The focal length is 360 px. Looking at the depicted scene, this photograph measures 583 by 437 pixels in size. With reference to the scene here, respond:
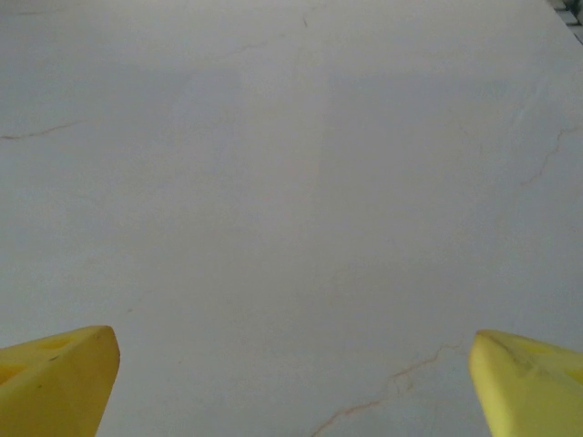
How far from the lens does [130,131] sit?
245mm

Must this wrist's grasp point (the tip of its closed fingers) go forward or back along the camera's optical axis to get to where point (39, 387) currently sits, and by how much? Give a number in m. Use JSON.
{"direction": "back", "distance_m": 0.027}

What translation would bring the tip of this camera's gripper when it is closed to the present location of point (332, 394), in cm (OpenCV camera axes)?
(1.8, 4.3, 6.1)

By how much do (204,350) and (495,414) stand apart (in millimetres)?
120

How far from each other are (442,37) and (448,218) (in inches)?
7.87

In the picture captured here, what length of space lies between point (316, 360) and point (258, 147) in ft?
0.454

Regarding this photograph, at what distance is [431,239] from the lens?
0.200 m

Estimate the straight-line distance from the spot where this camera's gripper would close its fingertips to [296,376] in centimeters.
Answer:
7.5

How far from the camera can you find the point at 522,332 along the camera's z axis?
17.1 centimetres

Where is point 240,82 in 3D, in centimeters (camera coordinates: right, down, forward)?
(-3.9, -10.6, 27.7)

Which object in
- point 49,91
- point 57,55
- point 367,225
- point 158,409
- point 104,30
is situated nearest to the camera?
point 158,409

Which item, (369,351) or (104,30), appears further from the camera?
(104,30)

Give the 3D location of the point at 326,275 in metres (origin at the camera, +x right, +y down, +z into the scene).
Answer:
(0.019, 0.030, 0.187)

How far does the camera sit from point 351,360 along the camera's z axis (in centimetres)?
16.3

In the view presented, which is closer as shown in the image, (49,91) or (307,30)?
(49,91)

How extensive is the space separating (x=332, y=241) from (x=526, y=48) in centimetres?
26.8

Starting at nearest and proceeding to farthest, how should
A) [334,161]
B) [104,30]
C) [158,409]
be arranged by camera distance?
[158,409], [334,161], [104,30]

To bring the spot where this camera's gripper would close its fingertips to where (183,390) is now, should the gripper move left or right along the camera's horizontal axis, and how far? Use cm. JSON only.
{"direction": "left", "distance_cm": 4.8}

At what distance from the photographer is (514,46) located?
0.311 meters

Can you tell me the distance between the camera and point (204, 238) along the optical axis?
0.652 ft

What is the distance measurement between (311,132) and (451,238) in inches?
4.46

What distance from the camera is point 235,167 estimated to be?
0.227 metres

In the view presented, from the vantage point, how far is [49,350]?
3.05 inches

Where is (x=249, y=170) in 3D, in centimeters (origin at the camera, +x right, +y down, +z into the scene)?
(-2.6, -3.0, 22.6)

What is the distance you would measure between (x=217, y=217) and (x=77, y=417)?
13.6cm

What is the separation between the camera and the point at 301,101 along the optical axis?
10.44 inches
